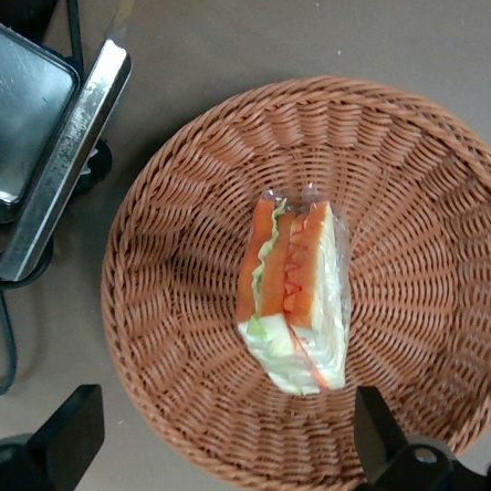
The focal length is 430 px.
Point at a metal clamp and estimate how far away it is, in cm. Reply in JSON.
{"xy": [61, 163], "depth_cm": 24.5}
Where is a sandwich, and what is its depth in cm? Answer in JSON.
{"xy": [294, 294], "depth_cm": 21.3}
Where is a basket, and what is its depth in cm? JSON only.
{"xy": [439, 205], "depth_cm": 30.9}
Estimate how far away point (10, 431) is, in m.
0.369
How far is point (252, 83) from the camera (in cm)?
31.1
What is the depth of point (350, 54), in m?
0.306
